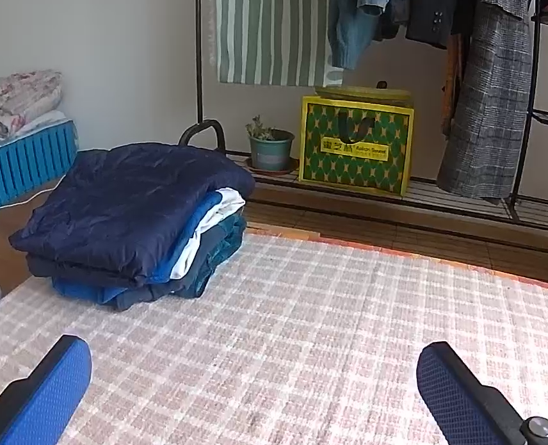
| point (x=157, y=22) camera range | 161.6cm. |
| deeper object, the green-and-yellow box at (x=353, y=147) vs the dark navy padded jacket at (x=130, y=212) | The green-and-yellow box. |
| the black clothes rack at (x=532, y=67) distance from lens | 86.8cm. |
| line length the green-and-yellow box at (x=353, y=147) to the black clothes rack at (x=532, y=67) | 60.2cm. |
| line length the dark navy padded jacket at (x=130, y=212) to point (x=403, y=39) | 112.3cm. |
| point (x=249, y=205) depth (from camera) | 157.9cm. |
